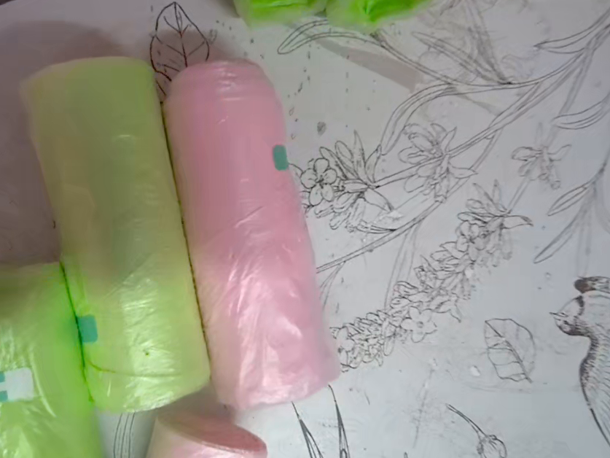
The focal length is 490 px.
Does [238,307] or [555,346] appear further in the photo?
[555,346]

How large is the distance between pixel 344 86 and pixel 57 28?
14.5 centimetres

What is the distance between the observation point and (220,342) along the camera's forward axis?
20.7 cm

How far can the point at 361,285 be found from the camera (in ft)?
0.904

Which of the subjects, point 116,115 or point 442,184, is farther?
point 442,184

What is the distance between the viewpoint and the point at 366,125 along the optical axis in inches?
11.02

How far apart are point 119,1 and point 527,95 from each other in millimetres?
243

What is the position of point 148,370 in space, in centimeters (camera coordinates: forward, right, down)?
(18.7, -6.3, 5.3)

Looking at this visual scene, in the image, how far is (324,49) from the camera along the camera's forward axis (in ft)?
0.892

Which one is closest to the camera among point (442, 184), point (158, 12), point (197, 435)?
point (197, 435)

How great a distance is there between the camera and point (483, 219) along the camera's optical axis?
1.011 feet

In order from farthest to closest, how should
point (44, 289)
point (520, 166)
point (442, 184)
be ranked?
point (520, 166), point (442, 184), point (44, 289)

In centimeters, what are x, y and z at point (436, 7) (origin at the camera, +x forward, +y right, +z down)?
(30.0, 7.3, -11.8)

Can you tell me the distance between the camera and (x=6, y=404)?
16.2cm

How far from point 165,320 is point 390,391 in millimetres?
147

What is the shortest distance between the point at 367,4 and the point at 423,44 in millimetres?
63

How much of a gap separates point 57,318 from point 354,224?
15.9 centimetres

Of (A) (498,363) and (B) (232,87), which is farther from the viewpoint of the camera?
(A) (498,363)

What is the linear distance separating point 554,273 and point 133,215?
26.6cm

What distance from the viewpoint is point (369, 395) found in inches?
10.82

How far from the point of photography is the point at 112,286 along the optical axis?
0.606 ft

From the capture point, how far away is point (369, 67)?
0.282m

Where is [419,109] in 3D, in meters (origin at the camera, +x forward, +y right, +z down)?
(0.294, 0.063, -0.063)
